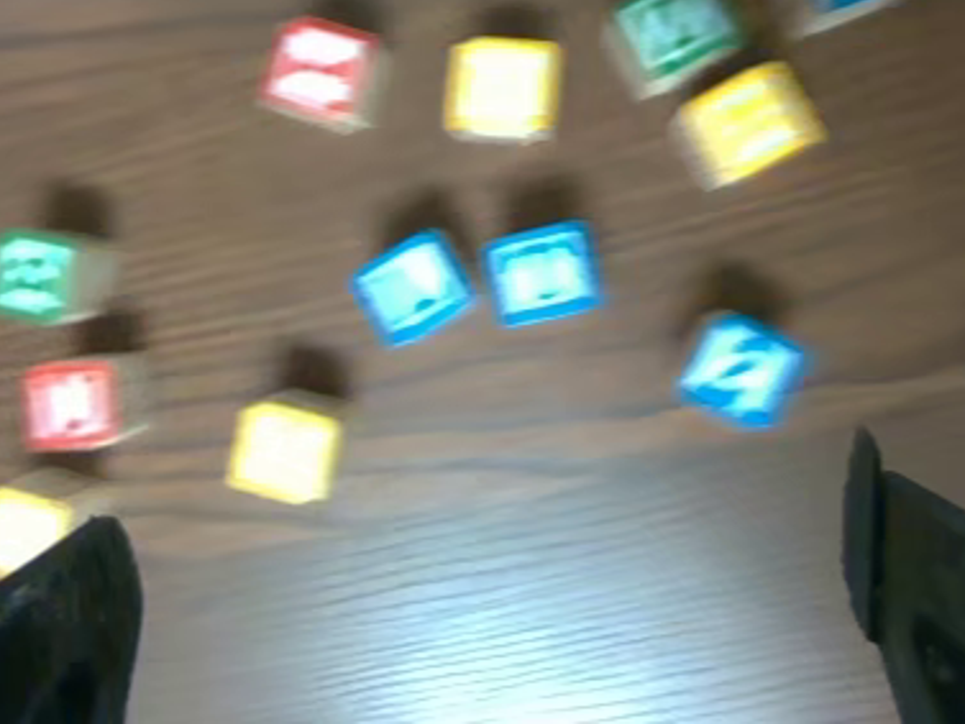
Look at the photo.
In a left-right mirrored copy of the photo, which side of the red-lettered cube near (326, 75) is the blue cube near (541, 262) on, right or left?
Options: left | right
left
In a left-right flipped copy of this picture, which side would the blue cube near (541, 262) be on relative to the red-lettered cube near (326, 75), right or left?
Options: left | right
left
